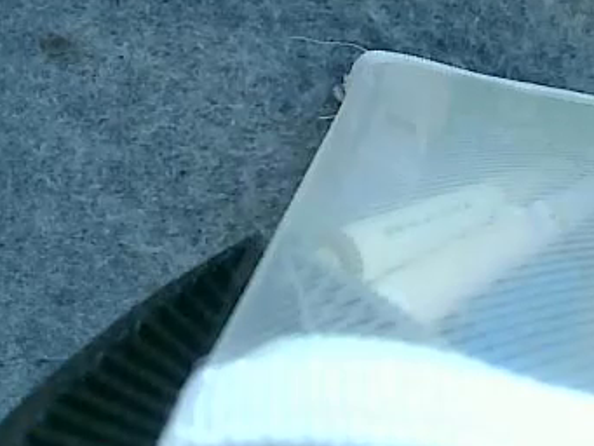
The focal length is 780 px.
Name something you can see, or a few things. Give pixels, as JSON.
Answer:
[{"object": "pouch", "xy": [570, 267]}]

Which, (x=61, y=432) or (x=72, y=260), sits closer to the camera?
(x=61, y=432)

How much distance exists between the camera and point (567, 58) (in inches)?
8.98

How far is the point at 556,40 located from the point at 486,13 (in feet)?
0.072

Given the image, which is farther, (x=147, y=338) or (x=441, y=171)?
(x=441, y=171)

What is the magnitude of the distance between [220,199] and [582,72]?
4.46 inches

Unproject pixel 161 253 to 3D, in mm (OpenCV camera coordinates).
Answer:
(-41, 9, 235)

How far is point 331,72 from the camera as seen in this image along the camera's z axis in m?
0.228

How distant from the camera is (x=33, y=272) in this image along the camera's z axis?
23.5 cm

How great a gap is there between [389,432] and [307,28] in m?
0.164

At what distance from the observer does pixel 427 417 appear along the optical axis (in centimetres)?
8.5

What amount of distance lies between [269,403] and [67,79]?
166 millimetres

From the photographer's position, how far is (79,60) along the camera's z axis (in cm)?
22.8

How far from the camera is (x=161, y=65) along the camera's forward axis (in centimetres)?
22.8

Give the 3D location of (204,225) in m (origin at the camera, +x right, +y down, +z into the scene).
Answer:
(-0.028, 0.001, 0.234)

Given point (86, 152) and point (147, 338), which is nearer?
point (147, 338)

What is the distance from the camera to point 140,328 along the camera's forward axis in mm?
107

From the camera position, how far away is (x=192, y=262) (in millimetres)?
235
